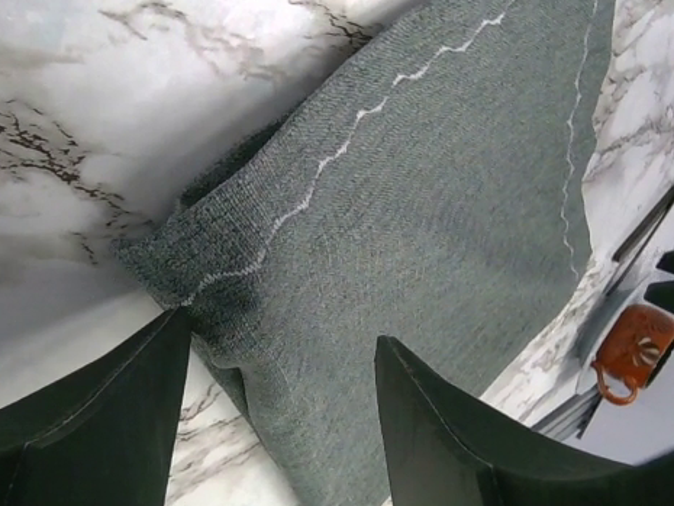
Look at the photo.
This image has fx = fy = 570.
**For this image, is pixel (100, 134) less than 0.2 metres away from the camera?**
Yes.

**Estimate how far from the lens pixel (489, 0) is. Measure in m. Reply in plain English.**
Roughly 0.200 metres.

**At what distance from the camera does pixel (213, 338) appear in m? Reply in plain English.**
Roughly 0.171 metres from the viewpoint.

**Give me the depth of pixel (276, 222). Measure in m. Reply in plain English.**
Around 0.171 metres.

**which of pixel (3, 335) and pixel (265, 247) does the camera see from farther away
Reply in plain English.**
Pixel (265, 247) is deeper.

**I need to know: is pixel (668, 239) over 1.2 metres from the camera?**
No.

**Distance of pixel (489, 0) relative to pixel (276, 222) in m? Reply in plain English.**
It's about 0.109 metres.

